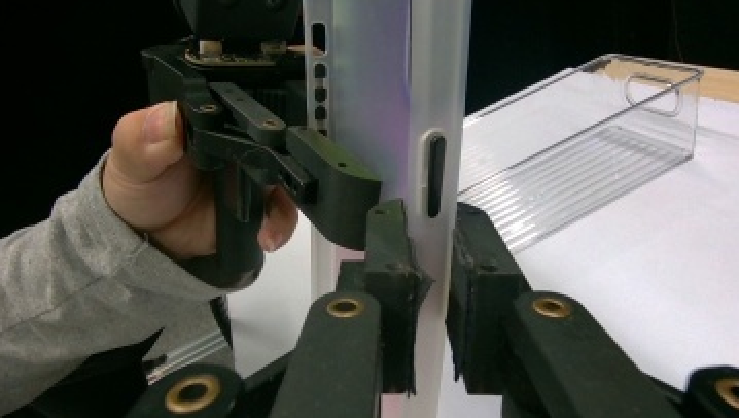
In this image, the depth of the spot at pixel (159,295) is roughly 26.6 cm.
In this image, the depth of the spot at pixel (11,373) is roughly 27.6 cm.
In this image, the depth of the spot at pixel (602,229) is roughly 32.4 cm.
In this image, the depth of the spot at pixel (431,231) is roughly 8.5 cm.
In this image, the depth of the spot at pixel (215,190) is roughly 22.9 cm.
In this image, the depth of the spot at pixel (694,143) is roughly 35.4 cm.
